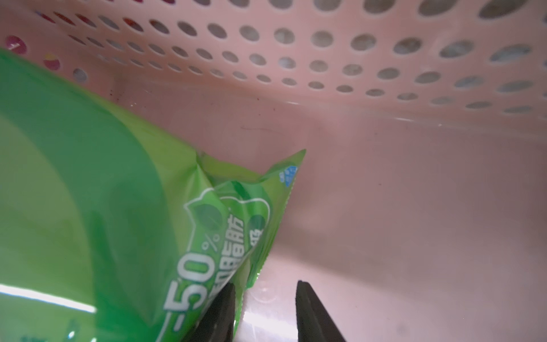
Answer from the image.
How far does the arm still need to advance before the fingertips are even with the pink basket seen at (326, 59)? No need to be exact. ~3 cm
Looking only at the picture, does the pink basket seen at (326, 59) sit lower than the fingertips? No
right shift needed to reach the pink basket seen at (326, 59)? Yes
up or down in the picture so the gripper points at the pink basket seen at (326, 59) Up
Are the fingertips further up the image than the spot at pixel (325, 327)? Yes
